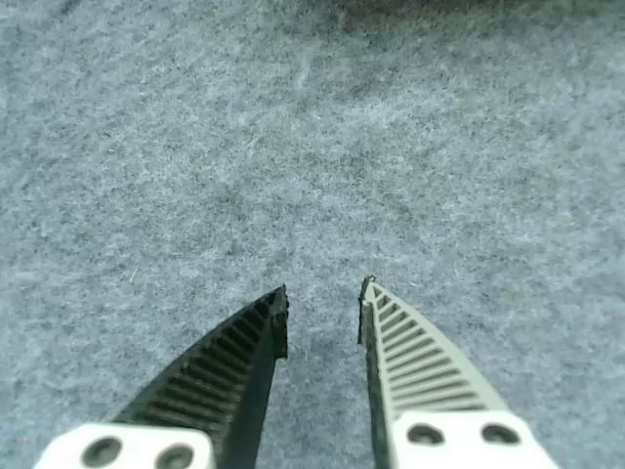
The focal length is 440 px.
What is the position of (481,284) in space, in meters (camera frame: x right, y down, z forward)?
(0.050, 0.015, 0.131)

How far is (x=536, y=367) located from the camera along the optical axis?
0.127m

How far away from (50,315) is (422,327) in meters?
0.120

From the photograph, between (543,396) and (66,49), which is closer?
(543,396)

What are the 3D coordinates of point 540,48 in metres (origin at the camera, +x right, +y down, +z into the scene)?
(0.070, -0.057, 0.135)

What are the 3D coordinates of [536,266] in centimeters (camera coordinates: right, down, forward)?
(6.6, 0.9, 12.9)

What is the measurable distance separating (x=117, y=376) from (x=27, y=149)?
83mm

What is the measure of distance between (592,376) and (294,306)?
8.7 centimetres

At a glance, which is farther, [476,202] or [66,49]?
[66,49]

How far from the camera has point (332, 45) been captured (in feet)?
0.468

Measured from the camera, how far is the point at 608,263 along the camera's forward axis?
0.127 meters

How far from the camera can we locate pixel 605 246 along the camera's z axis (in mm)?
128

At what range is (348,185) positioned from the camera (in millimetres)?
138

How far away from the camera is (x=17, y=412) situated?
14.4 centimetres

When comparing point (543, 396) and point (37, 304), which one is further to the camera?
point (37, 304)

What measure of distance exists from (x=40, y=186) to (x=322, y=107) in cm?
9.9

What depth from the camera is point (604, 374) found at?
0.409ft

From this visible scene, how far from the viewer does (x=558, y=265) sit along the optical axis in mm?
129

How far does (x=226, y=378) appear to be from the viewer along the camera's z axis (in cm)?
9.2

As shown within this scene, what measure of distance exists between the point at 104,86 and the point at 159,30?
27mm

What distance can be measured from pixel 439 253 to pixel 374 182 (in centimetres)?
2.9
